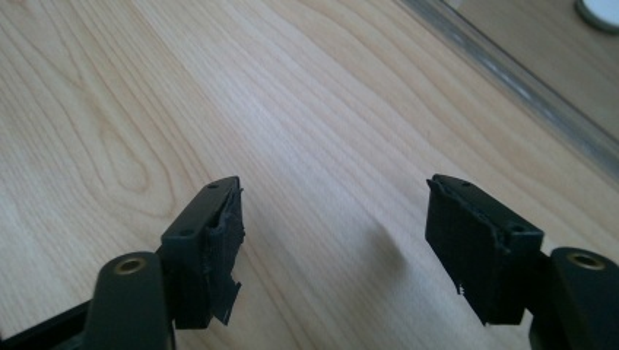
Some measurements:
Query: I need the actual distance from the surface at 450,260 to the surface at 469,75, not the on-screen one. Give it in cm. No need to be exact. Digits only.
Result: 11
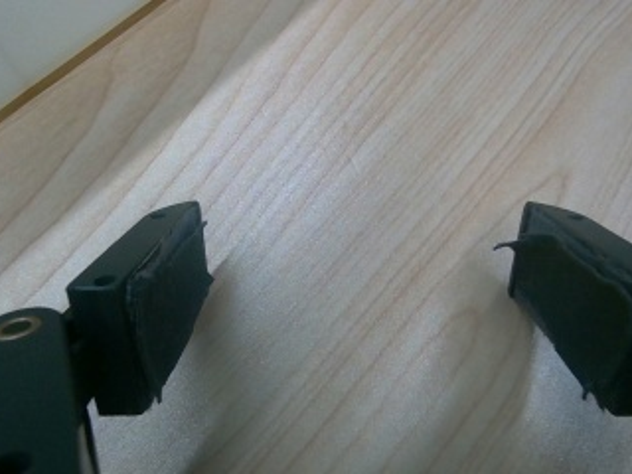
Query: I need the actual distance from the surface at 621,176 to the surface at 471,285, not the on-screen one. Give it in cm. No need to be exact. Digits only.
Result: 6
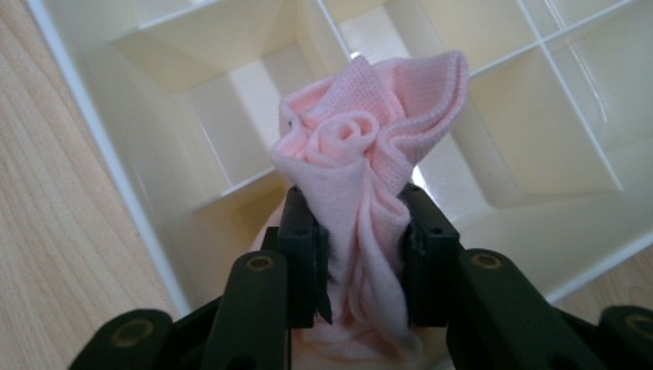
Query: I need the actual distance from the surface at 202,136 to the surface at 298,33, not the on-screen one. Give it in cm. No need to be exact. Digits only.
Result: 6
